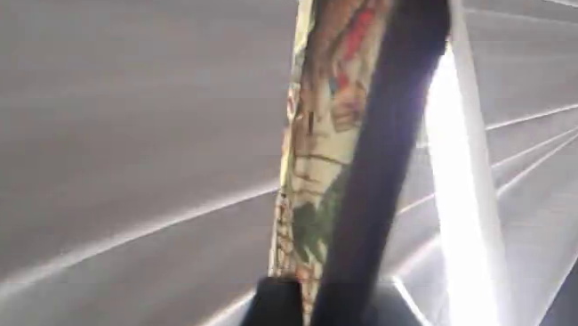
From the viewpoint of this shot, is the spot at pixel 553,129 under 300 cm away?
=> Yes.
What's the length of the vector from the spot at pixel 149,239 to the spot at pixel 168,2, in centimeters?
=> Approx. 46.3 cm.
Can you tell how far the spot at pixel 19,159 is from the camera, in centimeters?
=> Approx. 139.7 cm.
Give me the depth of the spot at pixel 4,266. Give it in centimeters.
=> Approx. 149.6 cm.
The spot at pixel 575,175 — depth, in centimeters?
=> Approx. 161.8 cm.
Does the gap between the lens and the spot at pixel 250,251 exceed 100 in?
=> No.
